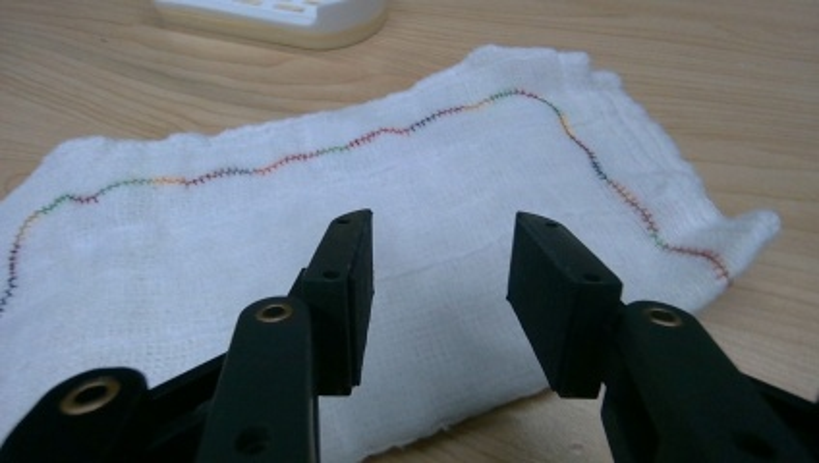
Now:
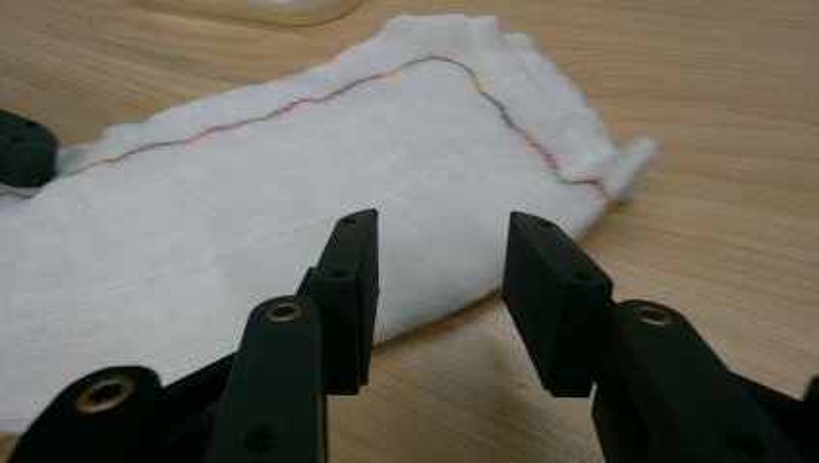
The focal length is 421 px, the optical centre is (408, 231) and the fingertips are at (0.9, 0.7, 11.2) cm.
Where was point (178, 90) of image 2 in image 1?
[198, 116]
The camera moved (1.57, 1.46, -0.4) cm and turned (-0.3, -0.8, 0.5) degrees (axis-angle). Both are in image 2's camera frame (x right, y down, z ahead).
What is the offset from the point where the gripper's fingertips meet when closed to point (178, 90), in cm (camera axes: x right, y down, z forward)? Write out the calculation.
Match in image 1: (198, 116)
Lens distortion: small
Corrected for the turn = (198, 116) rotated by (0.3, 0.8, -0.5) degrees = (204, 116)
Parallax in x = 204 - 178 = 26 px
Pixels from centre = 204 - 408 = -204 px
Depth = (focal length · move right - pixels from centre · move ahead) / parallax = (421 · 1.57 - (-204) · (-0.4)) / 26 = (660.97 - 81.6) / 26 = 579.37 / 26 = 22.3 cm
Right of the camera = (x - centre x) · depth / focal length = (178 - 408) · 22.3 / 421 = -12.2 cm
Down from the camera = (y - centre y) · depth / focal length = (90 - 231) · 22.3 / 421 = -7.5 cm
Offset = (right, down, depth) - fingertips = (-12.2, -7.5, 22.3) - (0.9, 0.7, 11.2) = (-13.1, -8.2, 11.1) cm
If I closed now, would that point be between the fingertips? no
